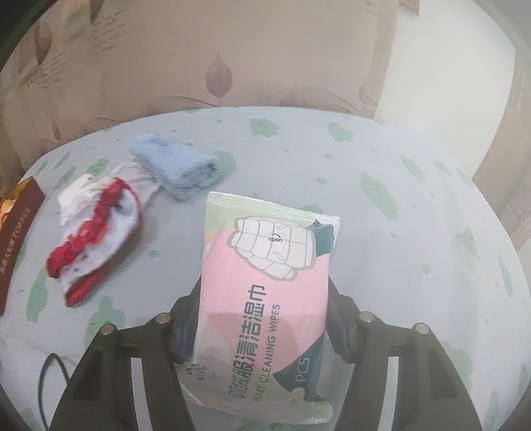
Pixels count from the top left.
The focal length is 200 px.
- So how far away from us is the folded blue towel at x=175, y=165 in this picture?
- About 16.4 centimeters
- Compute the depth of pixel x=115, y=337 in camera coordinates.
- About 5.6 centimeters
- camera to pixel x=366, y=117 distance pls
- About 35.1 centimeters
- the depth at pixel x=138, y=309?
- About 11.8 centimeters
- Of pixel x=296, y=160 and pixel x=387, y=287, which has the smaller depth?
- Pixel x=387, y=287
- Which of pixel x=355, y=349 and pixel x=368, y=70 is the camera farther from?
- Pixel x=368, y=70
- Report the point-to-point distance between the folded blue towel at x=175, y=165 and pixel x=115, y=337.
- About 14.6 centimeters
